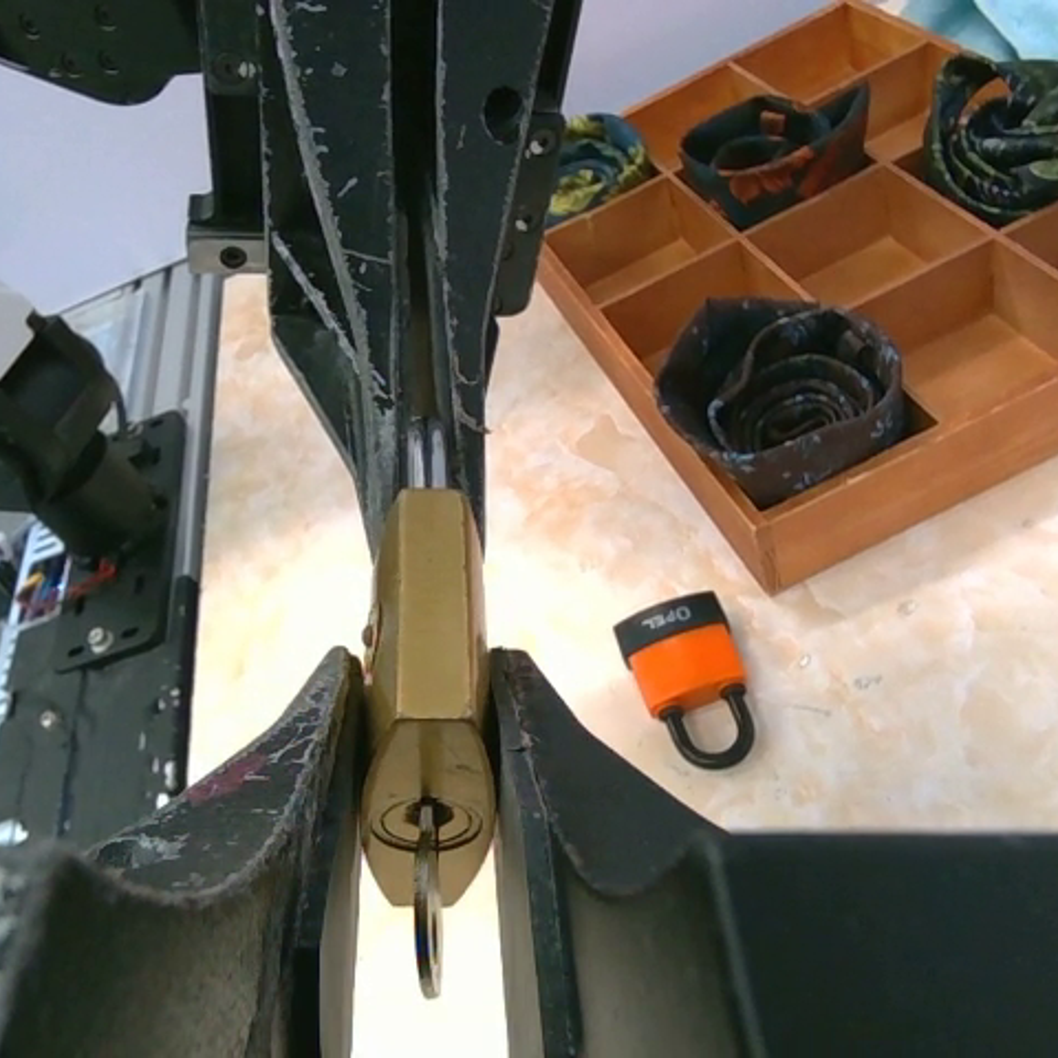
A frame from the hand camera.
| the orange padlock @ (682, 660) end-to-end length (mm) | 69 |
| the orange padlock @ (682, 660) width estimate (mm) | 40 |
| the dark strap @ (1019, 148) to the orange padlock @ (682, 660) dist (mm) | 285 |
